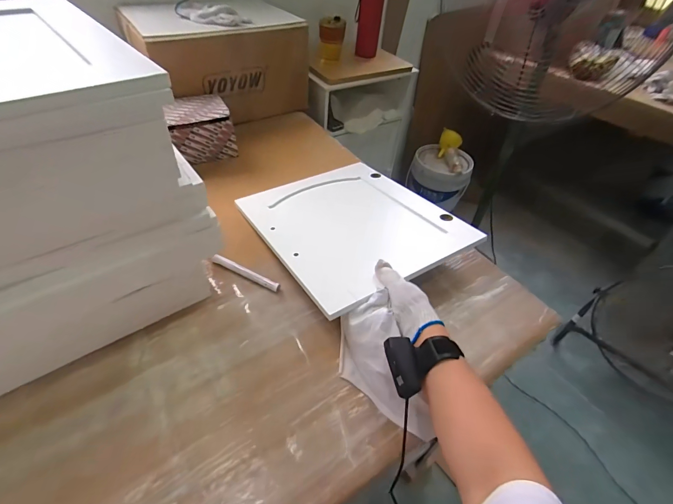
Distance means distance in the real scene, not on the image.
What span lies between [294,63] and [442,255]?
72.3 cm

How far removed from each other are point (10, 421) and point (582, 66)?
2059mm

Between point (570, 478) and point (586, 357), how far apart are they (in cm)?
45.4

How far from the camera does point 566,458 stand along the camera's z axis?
3.776 ft

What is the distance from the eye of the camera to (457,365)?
410 mm

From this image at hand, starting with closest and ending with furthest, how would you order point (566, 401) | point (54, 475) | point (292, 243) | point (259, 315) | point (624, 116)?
point (54, 475), point (259, 315), point (292, 243), point (566, 401), point (624, 116)

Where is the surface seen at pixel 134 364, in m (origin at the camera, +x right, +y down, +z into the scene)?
(-0.285, 0.159, 0.484)

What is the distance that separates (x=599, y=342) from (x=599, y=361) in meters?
0.07

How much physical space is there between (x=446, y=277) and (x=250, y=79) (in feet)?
2.43

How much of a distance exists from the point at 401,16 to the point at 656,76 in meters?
1.08

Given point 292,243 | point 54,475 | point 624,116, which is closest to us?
point 54,475

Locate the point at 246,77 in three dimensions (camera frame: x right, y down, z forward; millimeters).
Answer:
(-242, -470, 922)

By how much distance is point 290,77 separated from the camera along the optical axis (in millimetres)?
985

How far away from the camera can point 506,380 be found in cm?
131.9

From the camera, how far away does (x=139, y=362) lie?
48.6 cm

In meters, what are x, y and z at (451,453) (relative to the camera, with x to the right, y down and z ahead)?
(0.119, 0.208, 0.355)

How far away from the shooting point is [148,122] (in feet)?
1.06

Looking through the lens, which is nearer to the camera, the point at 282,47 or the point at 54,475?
the point at 54,475

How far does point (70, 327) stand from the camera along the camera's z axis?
438mm

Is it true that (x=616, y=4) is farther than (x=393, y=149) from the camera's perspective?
Yes

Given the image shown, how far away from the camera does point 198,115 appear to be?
77.1cm

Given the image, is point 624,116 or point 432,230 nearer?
point 432,230

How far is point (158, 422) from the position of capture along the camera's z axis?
17.20 inches
